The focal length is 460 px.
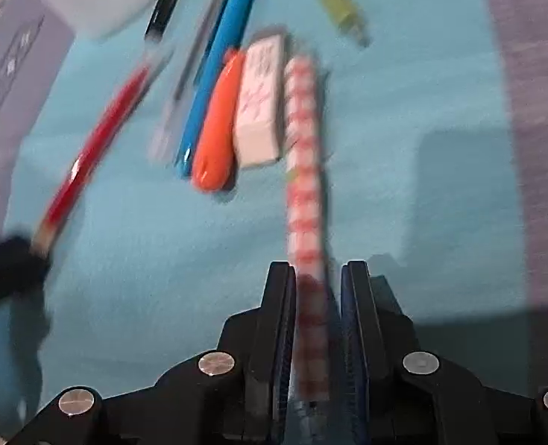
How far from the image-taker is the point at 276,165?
0.165 m

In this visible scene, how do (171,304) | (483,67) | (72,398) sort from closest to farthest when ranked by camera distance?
1. (72,398)
2. (483,67)
3. (171,304)

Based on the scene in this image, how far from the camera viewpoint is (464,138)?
0.137 metres

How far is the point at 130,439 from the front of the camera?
7.3 cm

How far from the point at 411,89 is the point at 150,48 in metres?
0.146

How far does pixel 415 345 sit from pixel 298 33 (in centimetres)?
14.6

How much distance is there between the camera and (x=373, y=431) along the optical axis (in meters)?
0.072

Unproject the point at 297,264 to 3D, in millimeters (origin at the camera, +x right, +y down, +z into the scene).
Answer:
(7, 13, 139)

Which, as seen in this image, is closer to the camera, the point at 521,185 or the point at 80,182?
the point at 521,185

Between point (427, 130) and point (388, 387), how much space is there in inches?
3.74

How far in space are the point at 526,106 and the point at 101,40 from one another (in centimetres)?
24.2

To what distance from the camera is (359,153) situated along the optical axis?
15.2 centimetres

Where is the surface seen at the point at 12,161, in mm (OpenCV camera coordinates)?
(-162, -32, 249)

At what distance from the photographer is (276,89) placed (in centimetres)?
16.7

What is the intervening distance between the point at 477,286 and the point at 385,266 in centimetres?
2.8

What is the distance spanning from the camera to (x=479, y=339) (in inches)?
4.55

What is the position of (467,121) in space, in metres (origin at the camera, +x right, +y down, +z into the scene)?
(0.064, -0.032, 0.139)

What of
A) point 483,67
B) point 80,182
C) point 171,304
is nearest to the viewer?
point 483,67

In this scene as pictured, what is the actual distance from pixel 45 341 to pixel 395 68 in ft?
0.613

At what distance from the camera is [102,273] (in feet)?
0.600

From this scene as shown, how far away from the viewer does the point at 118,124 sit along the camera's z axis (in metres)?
0.211

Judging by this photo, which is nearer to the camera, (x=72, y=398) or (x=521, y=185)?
(x=72, y=398)

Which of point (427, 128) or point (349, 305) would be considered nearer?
point (349, 305)
